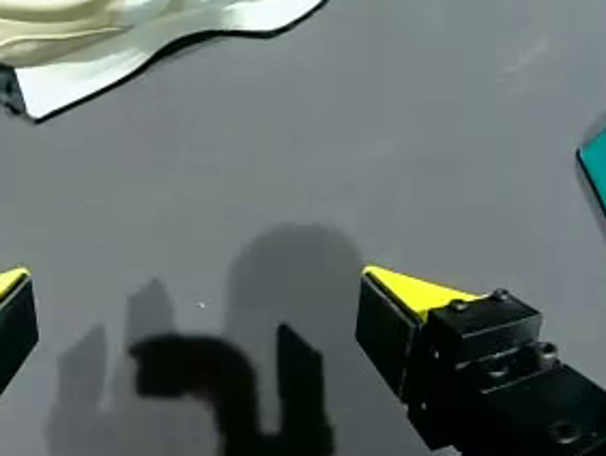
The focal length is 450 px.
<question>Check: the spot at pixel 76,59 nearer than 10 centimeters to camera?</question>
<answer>no</answer>
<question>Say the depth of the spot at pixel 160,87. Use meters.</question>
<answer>0.247 meters</answer>
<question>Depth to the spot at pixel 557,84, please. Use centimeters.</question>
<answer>29.4 centimeters</answer>
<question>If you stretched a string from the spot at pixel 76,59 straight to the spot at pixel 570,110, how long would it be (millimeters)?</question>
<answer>335 millimeters</answer>
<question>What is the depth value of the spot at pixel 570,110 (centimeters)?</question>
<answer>29.0 centimeters</answer>
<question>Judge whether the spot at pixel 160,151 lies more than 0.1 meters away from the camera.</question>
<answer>yes</answer>
